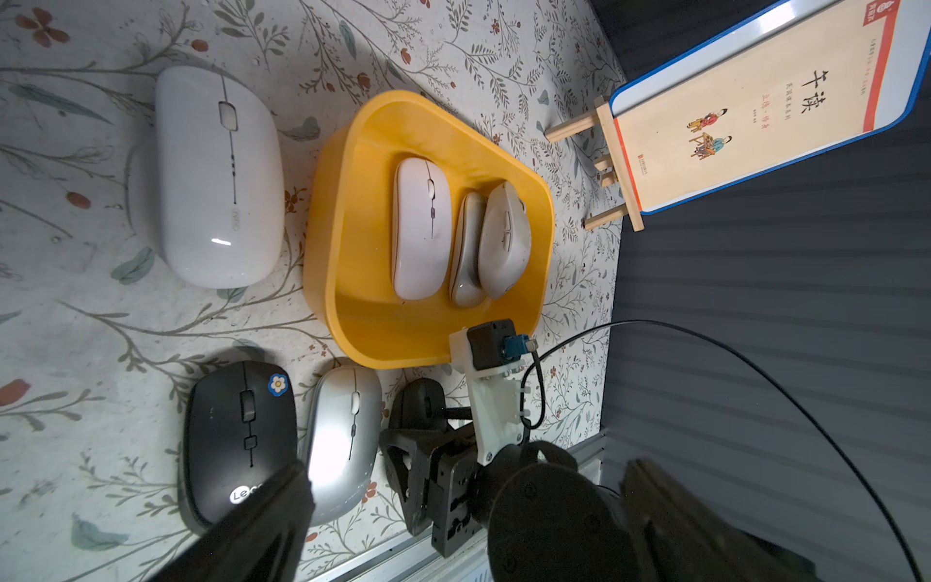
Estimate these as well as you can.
Down or up in the picture: which way must the silver mouse at pixel (344, 427) go to end up at the white mouse at pixel (221, 180)? up
Please say which way the white mouse at pixel (221, 180) must be moved horizontally for it to be centred in this photo. right
Is a finger opening of 2.7 cm too small for the silver mouse at pixel (344, 427)? yes
Against the black mouse at pixel (240, 421), is the yellow storage box at pixel (350, 237) down or up in the picture? up
relative to the camera, is the white mouse at pixel (221, 180) farther or closer than the yellow storage box at pixel (350, 237)? closer
